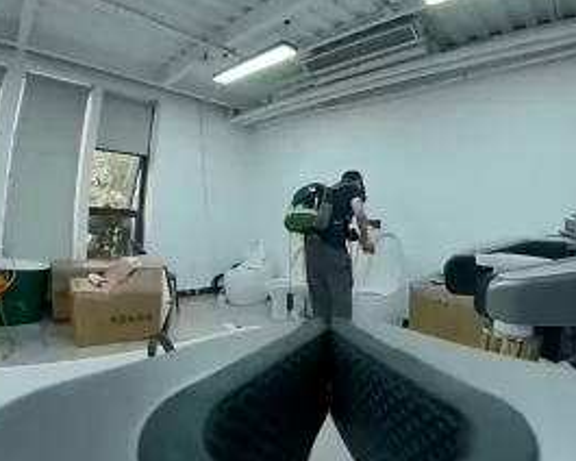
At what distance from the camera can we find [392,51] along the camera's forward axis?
2584 mm

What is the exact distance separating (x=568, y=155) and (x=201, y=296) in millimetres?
4615

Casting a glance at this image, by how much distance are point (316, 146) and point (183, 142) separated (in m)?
1.880

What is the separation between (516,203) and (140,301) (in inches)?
137.40

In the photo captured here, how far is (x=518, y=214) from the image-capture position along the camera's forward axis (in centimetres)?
258.3

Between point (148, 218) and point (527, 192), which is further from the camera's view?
point (148, 218)

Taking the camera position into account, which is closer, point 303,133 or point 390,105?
point 390,105

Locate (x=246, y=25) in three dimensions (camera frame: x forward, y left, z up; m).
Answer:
(2.530, 0.404, 1.801)

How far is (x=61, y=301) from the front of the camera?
2.979 m

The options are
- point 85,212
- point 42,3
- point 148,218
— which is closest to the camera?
point 42,3

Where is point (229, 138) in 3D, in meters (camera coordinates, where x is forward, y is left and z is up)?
(4.877, 0.923, 1.396)

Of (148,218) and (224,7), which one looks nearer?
(224,7)

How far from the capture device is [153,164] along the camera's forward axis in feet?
13.793

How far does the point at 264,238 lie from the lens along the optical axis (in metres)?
4.945

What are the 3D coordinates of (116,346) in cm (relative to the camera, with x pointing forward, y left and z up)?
(270.9, 146.0, -103.6)

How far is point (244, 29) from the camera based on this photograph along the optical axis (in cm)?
254.8

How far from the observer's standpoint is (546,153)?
234.6cm

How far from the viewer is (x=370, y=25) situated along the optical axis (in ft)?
7.710

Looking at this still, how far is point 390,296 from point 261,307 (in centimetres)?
177.2

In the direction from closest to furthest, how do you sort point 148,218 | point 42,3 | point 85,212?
1. point 42,3
2. point 85,212
3. point 148,218

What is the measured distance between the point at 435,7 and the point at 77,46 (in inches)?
151.34

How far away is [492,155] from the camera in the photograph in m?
2.687

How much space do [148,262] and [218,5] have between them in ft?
8.020
